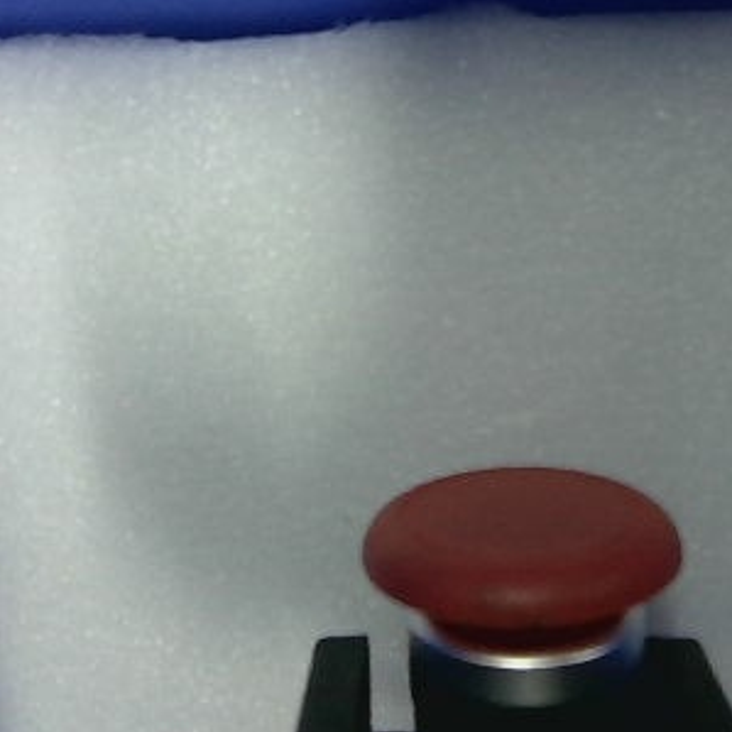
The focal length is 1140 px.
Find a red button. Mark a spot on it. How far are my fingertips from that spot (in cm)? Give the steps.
Where the fingertips would meet: at (522, 703), depth ≈ 16.0 cm
Red button: at (530, 559), depth ≈ 13.7 cm
Ahead = object depth - fingertip depth = 13.7 - 16.0 = -2.3 cm
Right of the fingertips ≈ -0.1 cm
Down from the fingertips ≈ -2.6 cm
Distance = √(ahead² + right² + down²) = √((-2.3)² + (-0.1)² + (-2.6)²) = 3.5 cm
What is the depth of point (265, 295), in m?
0.162
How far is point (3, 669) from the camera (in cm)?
16.9
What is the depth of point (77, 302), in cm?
16.2
